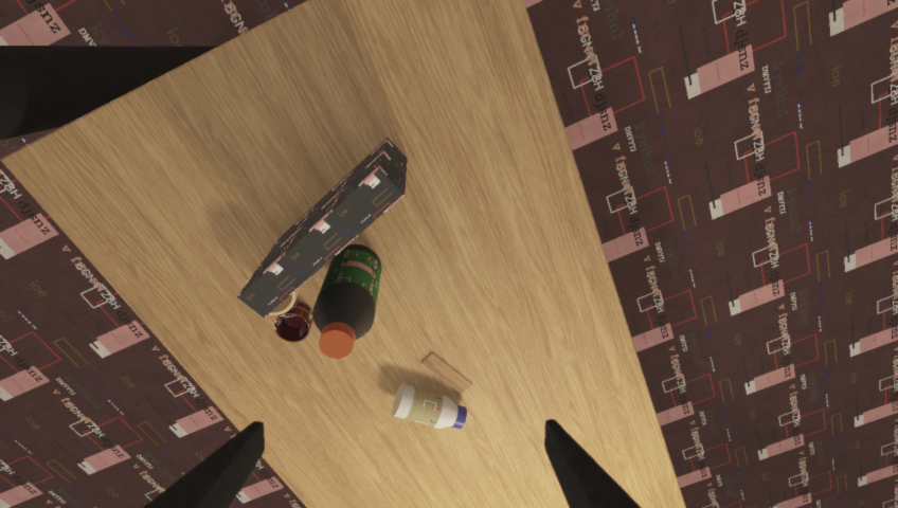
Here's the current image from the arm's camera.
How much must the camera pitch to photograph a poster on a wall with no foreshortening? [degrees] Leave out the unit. 65
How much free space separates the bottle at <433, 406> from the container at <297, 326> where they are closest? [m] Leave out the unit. 0.143
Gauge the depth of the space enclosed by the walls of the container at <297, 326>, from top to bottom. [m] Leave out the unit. 0.027
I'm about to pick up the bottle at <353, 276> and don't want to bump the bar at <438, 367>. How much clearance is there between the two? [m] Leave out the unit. 0.125
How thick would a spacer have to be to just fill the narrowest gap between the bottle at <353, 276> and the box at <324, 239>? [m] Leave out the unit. 0.025
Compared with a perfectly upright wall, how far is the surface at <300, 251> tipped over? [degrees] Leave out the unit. 90
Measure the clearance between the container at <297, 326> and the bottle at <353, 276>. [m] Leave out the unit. 0.049
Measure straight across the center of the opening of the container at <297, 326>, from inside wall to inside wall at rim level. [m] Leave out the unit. 0.038
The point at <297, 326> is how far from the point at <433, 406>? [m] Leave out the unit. 0.202
